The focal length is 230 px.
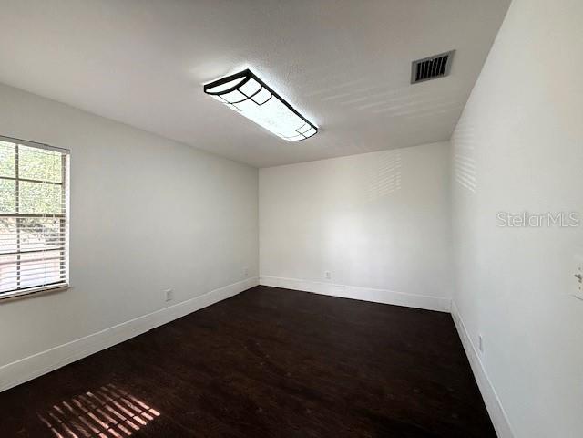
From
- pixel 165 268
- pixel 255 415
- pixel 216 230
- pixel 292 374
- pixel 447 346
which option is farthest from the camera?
pixel 216 230

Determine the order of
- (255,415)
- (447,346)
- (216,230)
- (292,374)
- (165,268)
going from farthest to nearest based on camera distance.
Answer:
(216,230) → (165,268) → (447,346) → (292,374) → (255,415)

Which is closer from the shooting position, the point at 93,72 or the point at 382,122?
the point at 93,72

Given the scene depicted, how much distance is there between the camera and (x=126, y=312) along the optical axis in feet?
8.85

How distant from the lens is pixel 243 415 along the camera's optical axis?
5.40ft

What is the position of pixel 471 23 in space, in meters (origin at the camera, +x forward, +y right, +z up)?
(1.32, 1.02, 1.11)

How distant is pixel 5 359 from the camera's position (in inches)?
74.0

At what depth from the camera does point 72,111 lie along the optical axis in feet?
7.50

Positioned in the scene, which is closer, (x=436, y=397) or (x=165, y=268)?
(x=436, y=397)

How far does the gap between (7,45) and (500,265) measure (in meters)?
3.35

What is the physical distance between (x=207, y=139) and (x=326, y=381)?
3074mm

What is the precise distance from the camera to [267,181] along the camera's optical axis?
4.86 metres

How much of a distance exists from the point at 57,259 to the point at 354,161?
13.1ft

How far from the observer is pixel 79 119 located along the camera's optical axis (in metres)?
2.33

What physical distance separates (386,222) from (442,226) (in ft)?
2.48

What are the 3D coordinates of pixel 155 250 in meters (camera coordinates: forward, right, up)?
(3.01, -1.76, -0.41)

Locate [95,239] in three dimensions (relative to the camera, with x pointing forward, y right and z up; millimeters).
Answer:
(2447, -2055, -215)

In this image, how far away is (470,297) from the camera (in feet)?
7.21

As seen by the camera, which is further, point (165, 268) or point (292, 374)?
point (165, 268)

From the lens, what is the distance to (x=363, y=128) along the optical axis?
282cm

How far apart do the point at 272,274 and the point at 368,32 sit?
417cm

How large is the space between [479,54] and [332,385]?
2672mm

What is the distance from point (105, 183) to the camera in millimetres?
2521
